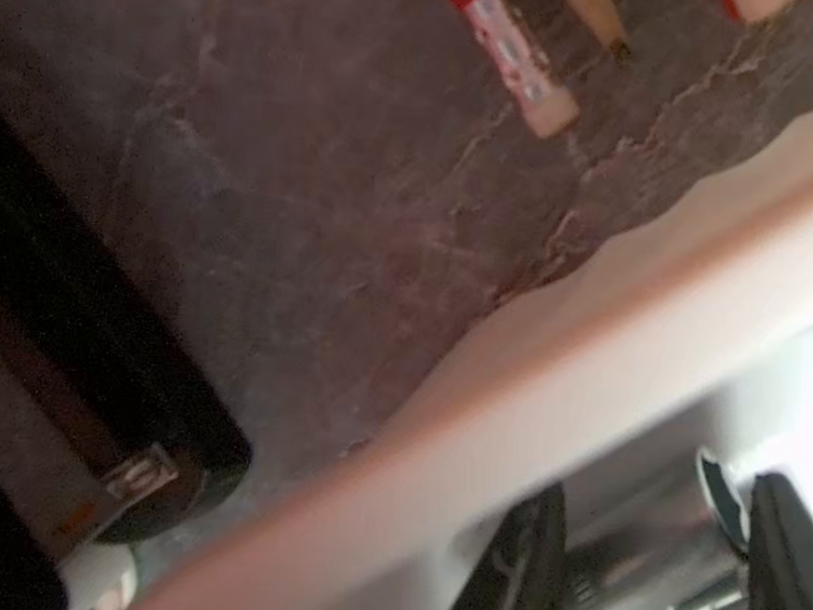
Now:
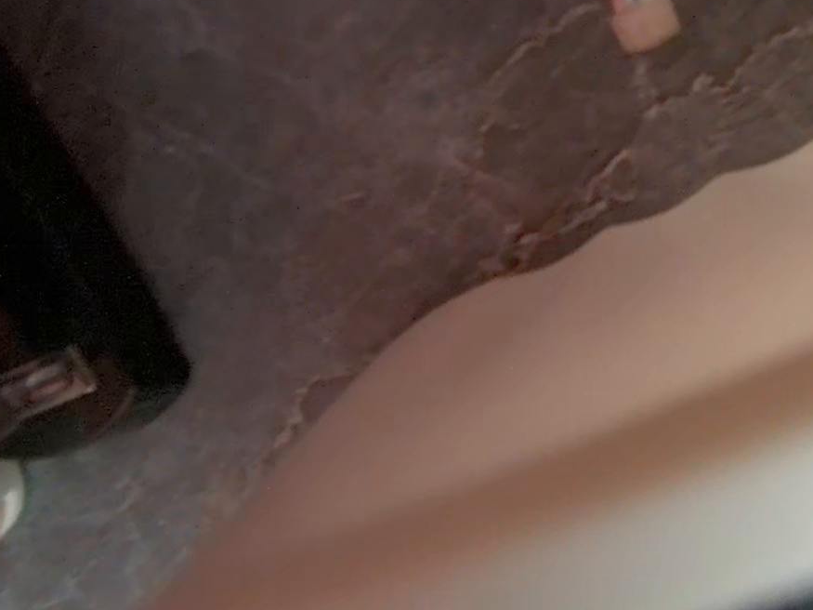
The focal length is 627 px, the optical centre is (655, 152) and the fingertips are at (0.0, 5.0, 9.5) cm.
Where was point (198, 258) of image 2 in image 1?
[245, 356]
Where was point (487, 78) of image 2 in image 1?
[449, 171]
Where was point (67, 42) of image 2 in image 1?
[125, 201]
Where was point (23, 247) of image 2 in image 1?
[111, 370]
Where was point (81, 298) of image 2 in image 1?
[158, 404]
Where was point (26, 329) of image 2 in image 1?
[119, 435]
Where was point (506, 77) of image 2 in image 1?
[464, 168]
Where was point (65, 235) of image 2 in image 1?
[141, 355]
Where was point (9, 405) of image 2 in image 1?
[114, 498]
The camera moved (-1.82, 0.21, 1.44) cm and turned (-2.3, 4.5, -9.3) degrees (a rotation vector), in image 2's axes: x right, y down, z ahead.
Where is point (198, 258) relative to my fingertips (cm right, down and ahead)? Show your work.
Same point in image 1: (245, 356)
Lens distortion: small
Corrected for the turn = (245, 356) rotated by (2.3, -4.5, 9.3) degrees = (148, 264)
Parallax in x = 148 − 198 = -50 px
Pixels from centre = 148 − 655 = -507 px
Depth = (focal length × move right − pixels from centre × move ahead) ÷ parallax = (627 × (-1.82) − (-507) × 1.44) ÷ (-50) = (-1141.14 − (-730.08)) ÷ (-50) = -411.06 ÷ (-50) = 8.2 cm
Right of the camera = (x − centre x) × depth ÷ focal length = (198 − 655) × 8.2 ÷ 627 = -6.0 cm
Down from the camera = (y − centre y) × depth ÷ focal length = (258 − 152) × 8.2 ÷ 627 = 1.4 cm
Offset = (right, down, depth) − fingertips = (-6.0, 1.4, 8.2) − (0.0, 5.0, 9.5) = (-6.0, -3.6, -1.3) cm
Between the fingers? no
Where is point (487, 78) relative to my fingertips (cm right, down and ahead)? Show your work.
Same point in image 1: (449, 171)
Lens distortion: small
Corrected for the turn = (449, 171) rotated by (2.3, -4.5, 9.3) degrees = (395, 107)
Parallax in x = 395 − 487 = -92 px
Pixels from centre = 395 − 655 = -260 px
Depth = (focal length × move right − pixels from centre × move ahead) ÷ parallax = (627 × (-1.82) − (-260) × 1.44) ÷ (-92) = (-1141.14 − (-374.4)) ÷ (-92) = -766.74 ÷ (-92) = 8.3 cm
Right of the camera = (x − centre x) × depth ÷ focal length = (487 − 655) × 8.3 ÷ 627 = -2.2 cm
Down from the camera = (y − centre y) × depth ÷ focal length = (78 − 152) × 8.3 ÷ 627 = -1.0 cm
Offset = (right, down, depth) − fingertips = (-2.2, -1.0, 8.3) − (0.0, 5.0, 9.5) = (-2.2, -6.0, -1.2) cm
Between the fingers? no
